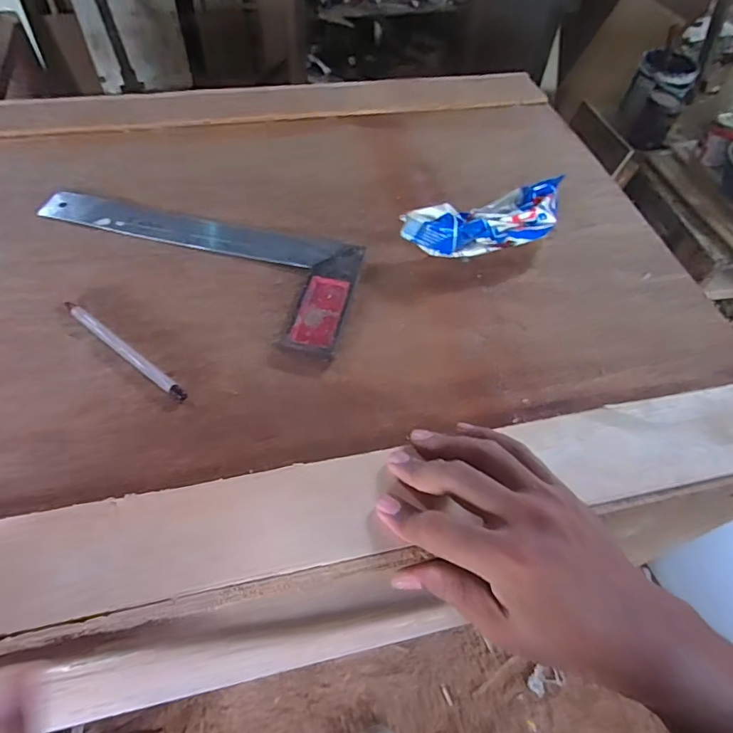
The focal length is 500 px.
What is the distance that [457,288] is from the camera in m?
0.44

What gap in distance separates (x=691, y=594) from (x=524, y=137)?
5.875 feet

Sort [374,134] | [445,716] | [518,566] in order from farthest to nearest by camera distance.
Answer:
1. [445,716]
2. [374,134]
3. [518,566]

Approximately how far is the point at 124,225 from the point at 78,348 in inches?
5.48

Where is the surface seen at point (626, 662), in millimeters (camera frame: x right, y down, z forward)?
(135, 154, 257)

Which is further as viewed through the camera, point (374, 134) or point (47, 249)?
point (374, 134)

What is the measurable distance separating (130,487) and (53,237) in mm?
258

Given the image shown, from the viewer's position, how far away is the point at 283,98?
0.59m

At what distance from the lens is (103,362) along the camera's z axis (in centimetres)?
36.8

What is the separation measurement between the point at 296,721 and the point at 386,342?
134.2 centimetres

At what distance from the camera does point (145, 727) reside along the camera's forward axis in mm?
1280

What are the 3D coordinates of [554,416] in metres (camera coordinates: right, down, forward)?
(0.139, 0.037, 0.366)

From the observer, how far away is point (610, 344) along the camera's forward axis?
407 millimetres

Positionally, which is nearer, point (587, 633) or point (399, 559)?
point (587, 633)

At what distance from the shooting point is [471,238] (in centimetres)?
42.7

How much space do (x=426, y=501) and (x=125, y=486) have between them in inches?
7.57

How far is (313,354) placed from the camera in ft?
1.24

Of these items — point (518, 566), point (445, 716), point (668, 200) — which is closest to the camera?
point (518, 566)

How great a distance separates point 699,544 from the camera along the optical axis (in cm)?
160.4

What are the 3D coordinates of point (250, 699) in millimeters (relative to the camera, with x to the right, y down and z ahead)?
(-313, 895, 1333)

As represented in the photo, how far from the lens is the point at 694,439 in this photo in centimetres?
36.0

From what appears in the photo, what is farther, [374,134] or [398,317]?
[374,134]

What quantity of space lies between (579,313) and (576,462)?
0.14m
